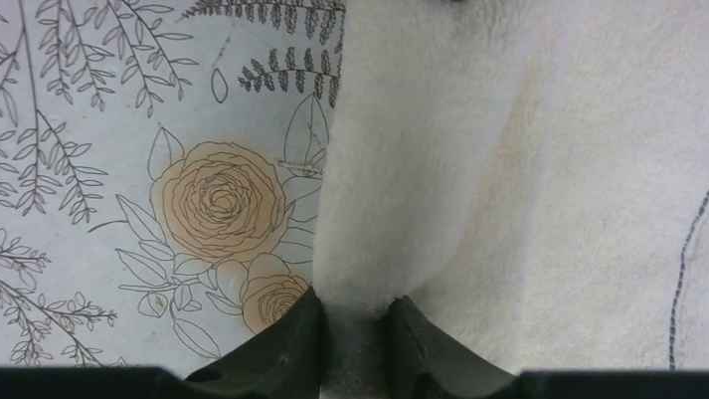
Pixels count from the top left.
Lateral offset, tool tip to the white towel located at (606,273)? 9.4 cm right.
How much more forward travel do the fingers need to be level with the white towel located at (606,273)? Roughly 1.2 cm.
